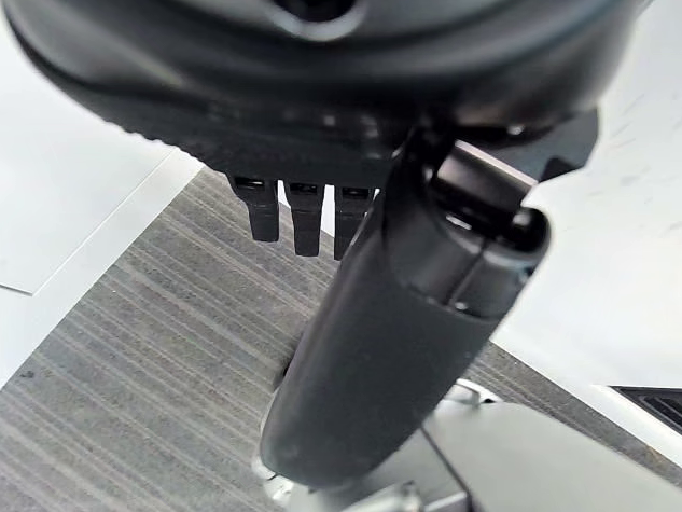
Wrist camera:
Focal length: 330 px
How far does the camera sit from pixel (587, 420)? about 59.7 cm
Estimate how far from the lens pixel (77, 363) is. about 59.8 cm
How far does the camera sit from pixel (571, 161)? about 4.7 cm
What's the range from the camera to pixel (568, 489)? about 10.7 cm
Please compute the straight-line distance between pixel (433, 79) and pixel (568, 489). about 14.0 cm
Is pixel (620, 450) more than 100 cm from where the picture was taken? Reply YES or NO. NO
